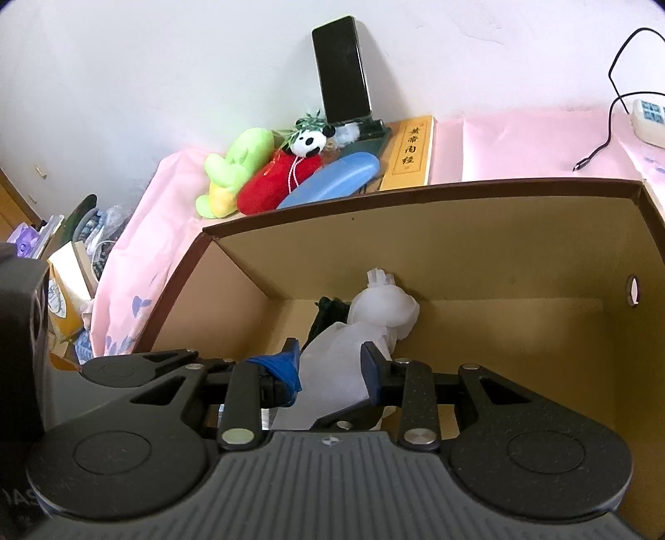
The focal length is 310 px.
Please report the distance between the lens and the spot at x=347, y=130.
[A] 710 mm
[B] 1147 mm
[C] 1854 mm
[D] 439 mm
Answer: D
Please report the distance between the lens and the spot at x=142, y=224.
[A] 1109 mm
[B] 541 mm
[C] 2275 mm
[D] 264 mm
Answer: B
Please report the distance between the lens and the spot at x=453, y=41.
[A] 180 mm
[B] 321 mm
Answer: B
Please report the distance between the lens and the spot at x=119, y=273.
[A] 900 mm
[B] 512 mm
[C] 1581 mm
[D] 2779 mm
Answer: B
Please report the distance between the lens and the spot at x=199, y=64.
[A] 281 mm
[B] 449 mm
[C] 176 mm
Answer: B
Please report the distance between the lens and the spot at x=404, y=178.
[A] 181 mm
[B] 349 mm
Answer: B
